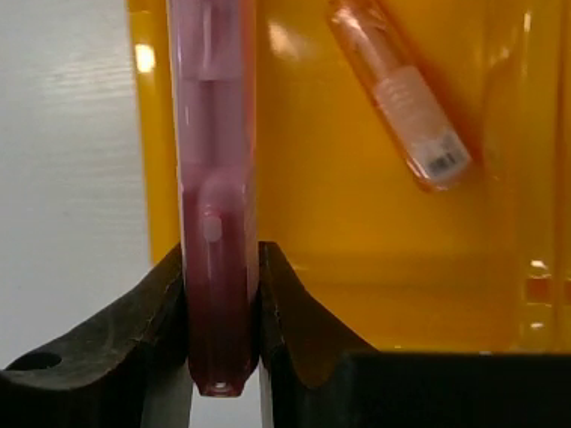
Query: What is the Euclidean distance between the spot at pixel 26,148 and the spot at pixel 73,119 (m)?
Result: Approximately 0.031 m.
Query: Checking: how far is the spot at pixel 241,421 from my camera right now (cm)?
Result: Approximately 29.4 cm.
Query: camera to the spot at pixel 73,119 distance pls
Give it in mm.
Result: Approximately 270 mm.
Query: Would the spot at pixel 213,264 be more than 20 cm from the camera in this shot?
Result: No.
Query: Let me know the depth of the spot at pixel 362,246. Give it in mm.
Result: Approximately 255 mm.
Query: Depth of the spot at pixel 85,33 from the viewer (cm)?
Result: Approximately 25.8 cm.
